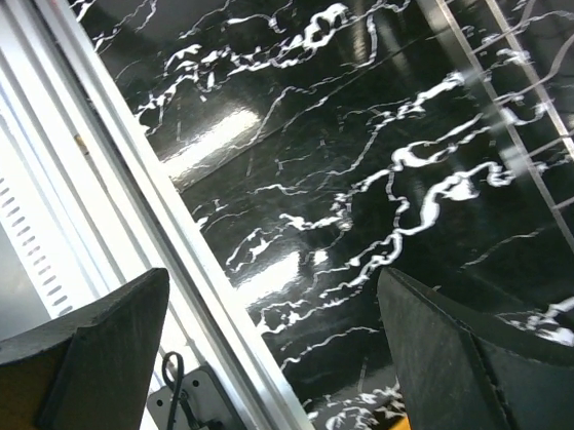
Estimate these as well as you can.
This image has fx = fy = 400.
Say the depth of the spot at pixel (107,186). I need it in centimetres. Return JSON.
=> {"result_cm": 37}
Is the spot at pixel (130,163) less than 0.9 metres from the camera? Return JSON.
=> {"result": true}
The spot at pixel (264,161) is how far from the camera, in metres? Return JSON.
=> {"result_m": 0.34}
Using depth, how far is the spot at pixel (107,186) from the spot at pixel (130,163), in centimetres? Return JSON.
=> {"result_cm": 3}
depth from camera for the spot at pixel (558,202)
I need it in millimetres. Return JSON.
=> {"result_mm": 304}
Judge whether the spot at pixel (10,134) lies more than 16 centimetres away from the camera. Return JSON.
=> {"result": true}
